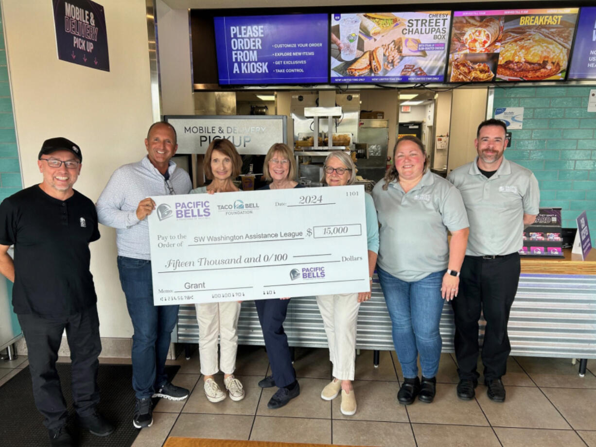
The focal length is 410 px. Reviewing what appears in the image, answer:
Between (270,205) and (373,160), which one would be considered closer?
(270,205)

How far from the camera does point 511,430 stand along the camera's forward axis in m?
2.41

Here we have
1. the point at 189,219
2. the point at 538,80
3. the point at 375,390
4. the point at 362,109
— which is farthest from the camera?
the point at 362,109

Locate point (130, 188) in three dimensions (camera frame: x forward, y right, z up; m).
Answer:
(2.33, -0.95, 0.20)

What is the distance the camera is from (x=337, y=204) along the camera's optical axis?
7.69 feet

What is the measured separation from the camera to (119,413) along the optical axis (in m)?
2.58

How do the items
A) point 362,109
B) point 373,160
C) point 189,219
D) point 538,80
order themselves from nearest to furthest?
point 189,219 → point 538,80 → point 373,160 → point 362,109

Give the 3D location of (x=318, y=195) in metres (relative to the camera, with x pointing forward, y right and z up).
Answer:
(2.34, 0.11, 0.16)

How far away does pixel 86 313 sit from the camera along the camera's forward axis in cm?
227

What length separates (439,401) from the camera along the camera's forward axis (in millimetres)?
2680

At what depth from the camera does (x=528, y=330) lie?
9.58ft

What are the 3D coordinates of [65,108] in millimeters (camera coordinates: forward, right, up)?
(2943, -1654, 821)

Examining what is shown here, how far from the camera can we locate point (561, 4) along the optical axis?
3.78 metres

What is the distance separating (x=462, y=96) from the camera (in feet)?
19.3

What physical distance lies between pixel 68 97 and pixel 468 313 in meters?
3.12

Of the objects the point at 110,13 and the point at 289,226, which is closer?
the point at 289,226

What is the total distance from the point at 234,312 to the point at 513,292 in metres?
1.76

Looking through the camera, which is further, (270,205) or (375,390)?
(375,390)

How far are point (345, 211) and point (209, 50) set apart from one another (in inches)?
104

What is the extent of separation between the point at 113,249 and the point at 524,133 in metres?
4.12

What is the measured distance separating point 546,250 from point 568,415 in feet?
3.43

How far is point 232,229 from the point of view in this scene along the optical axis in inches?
92.4

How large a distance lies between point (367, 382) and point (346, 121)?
465cm
